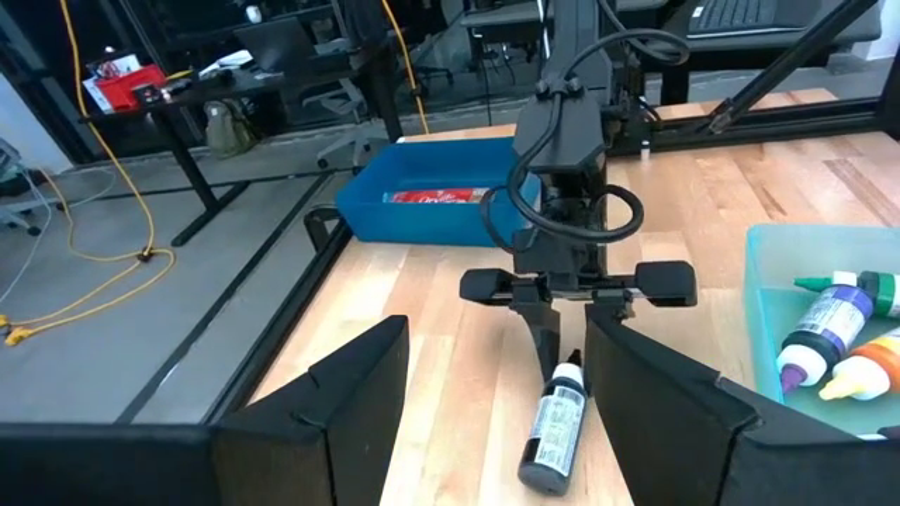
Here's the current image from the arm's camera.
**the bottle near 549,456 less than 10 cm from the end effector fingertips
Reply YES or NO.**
NO

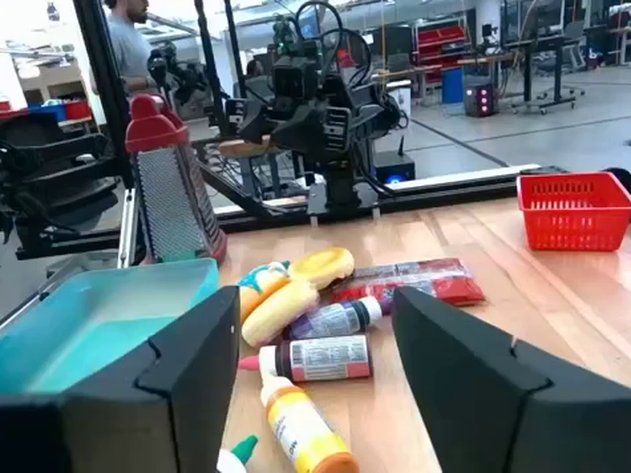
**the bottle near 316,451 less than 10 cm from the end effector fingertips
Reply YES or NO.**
NO

